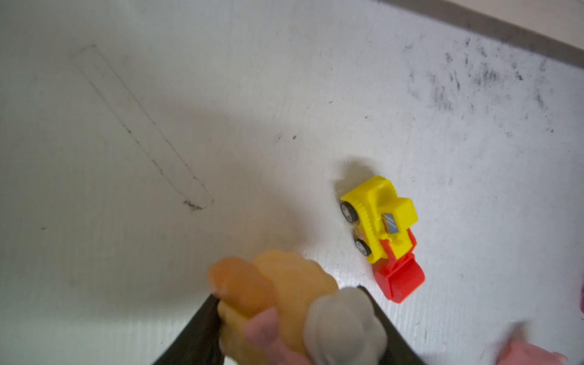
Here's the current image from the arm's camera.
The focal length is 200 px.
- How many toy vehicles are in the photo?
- There is one toy vehicle.
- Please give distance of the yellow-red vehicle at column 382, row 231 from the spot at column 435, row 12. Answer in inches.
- 5.7 in
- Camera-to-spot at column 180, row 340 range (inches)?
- 2.5 in
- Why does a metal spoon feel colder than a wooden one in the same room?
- Metal conducts heat away from your hand faster than wood does.
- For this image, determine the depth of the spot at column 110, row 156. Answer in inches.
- 3.9 in
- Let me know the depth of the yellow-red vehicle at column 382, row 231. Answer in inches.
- 4.4 in
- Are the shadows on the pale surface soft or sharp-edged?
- The shadows are soft, with blurred edges.
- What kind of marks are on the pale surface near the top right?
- There is a patch of small dark scuffs and specks there.
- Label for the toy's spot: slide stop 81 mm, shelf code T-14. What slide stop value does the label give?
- 81 mm
